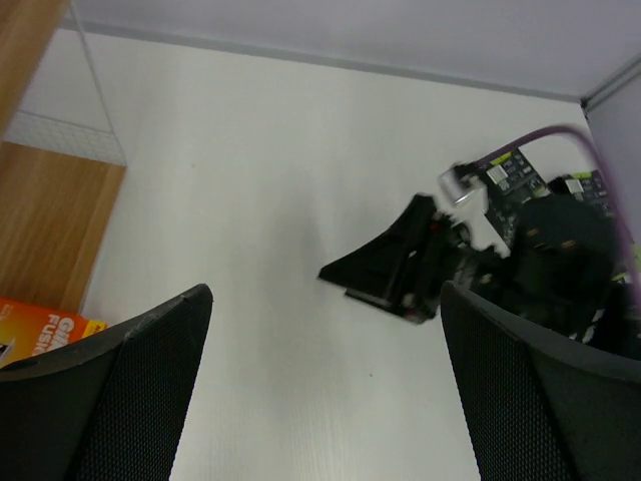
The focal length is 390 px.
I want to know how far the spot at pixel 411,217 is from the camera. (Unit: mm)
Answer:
337 millimetres
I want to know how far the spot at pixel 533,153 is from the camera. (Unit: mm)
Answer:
723 millimetres
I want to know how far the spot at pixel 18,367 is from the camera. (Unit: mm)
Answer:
75 millimetres
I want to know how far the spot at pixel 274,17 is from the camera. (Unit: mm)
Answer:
600 millimetres
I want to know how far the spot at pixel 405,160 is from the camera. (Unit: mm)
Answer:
631 millimetres
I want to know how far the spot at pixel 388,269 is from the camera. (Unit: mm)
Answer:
342 millimetres
